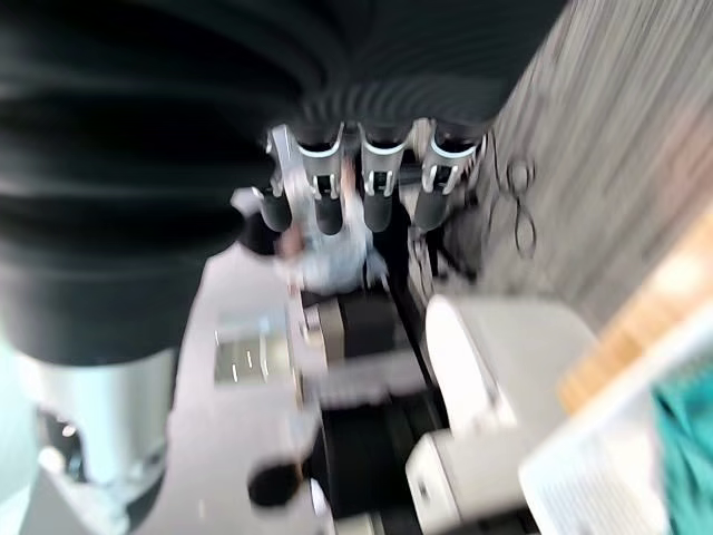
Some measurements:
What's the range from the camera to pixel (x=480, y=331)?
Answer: Approximately 34.9 inches.
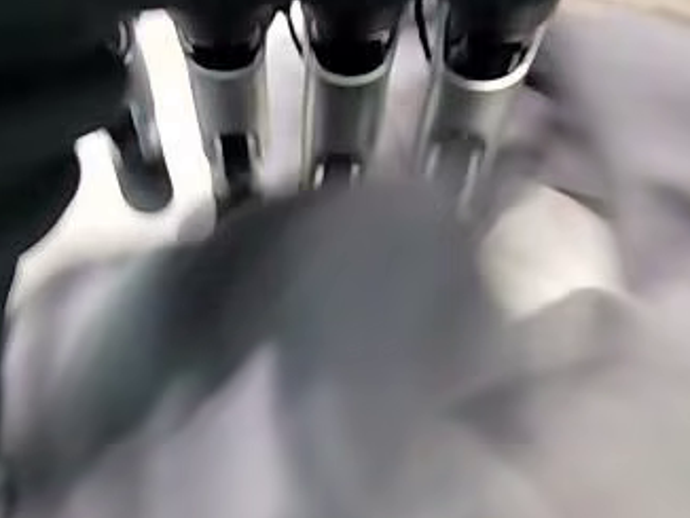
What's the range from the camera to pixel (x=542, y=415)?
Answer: Approximately 3.9 inches.
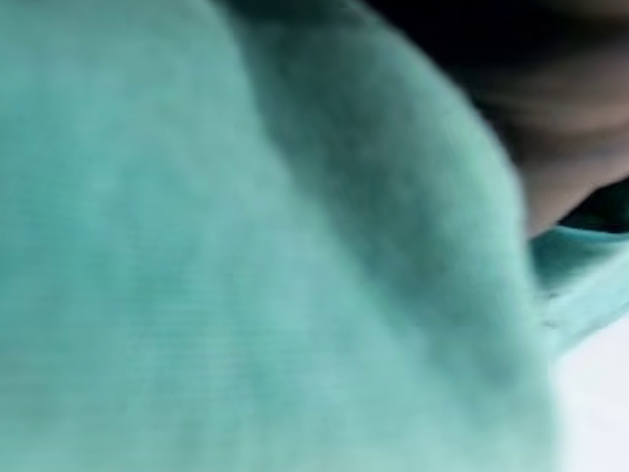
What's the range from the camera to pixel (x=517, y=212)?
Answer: Approximately 2.9 inches.
